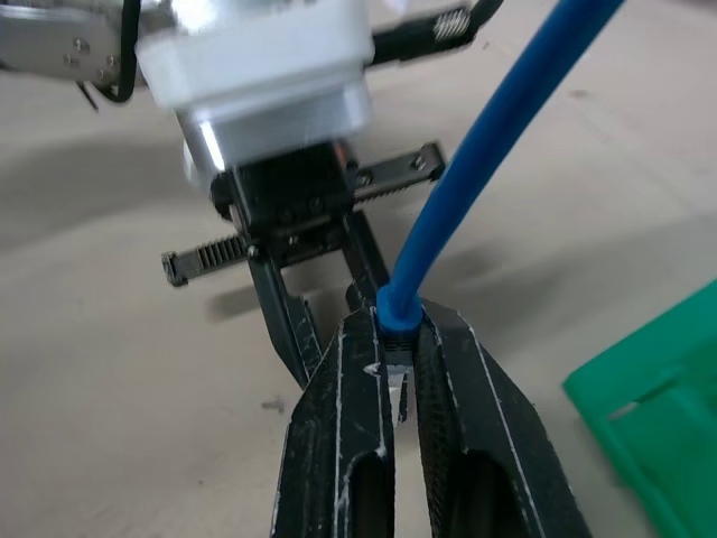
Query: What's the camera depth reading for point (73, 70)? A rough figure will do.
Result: around 186 mm
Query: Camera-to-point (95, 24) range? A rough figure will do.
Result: around 168 mm
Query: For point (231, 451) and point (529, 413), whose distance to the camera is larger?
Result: point (231, 451)
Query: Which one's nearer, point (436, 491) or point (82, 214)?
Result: point (436, 491)
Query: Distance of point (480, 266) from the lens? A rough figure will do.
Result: around 188 mm
